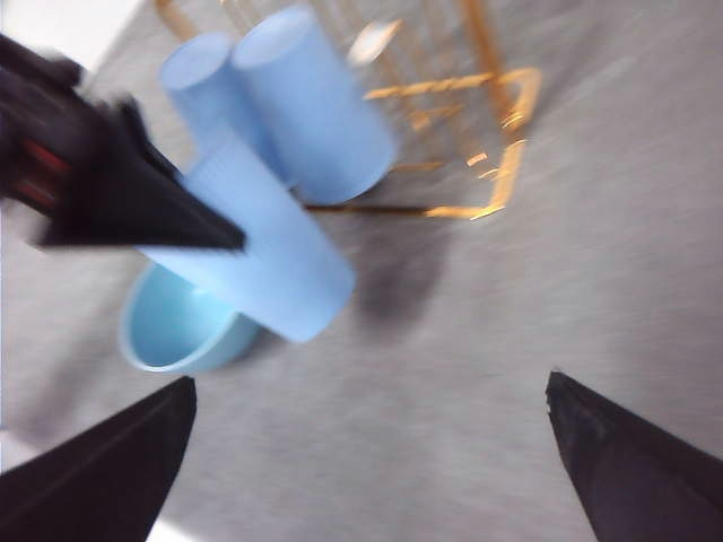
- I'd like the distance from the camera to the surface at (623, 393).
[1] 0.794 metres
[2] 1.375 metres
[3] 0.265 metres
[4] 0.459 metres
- 3
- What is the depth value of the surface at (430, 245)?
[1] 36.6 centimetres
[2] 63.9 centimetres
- 1
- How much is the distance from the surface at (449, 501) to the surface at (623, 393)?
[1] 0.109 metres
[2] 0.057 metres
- 1
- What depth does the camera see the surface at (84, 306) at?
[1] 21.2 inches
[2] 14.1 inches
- 1
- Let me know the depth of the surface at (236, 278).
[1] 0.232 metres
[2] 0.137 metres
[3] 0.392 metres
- 1
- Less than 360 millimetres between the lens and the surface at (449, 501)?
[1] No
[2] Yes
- 2
